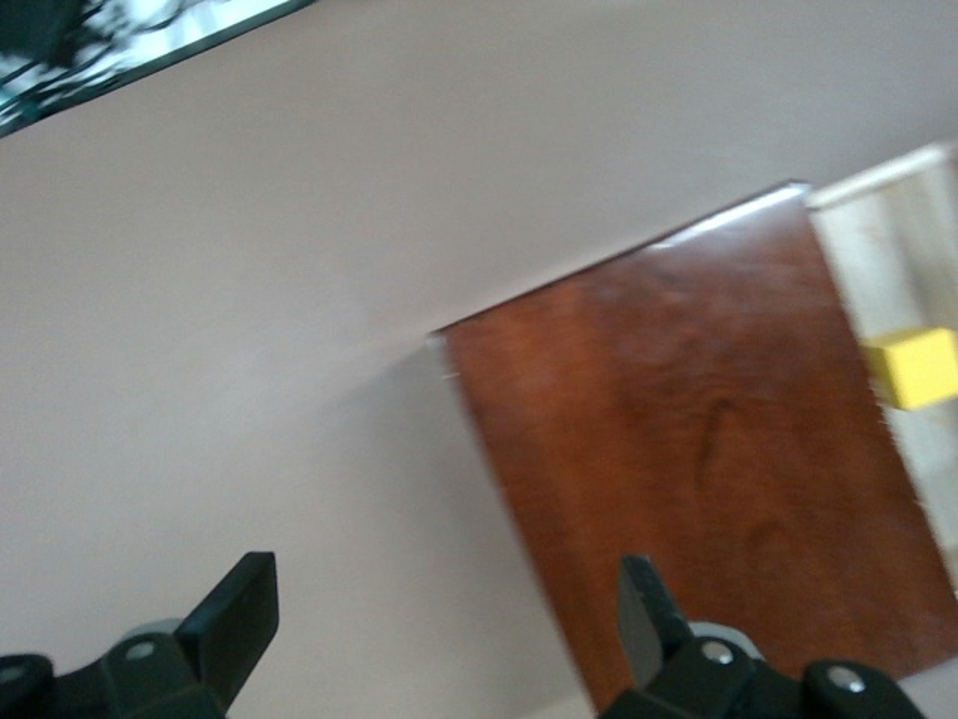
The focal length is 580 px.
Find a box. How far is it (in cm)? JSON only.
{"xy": [705, 451], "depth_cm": 38.3}
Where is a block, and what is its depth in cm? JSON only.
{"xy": [916, 369], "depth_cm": 42.0}
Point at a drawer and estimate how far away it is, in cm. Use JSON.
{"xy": [898, 225], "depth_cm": 56.5}
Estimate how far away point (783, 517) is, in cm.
38.5
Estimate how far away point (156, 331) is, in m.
0.595
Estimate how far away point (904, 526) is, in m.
0.385
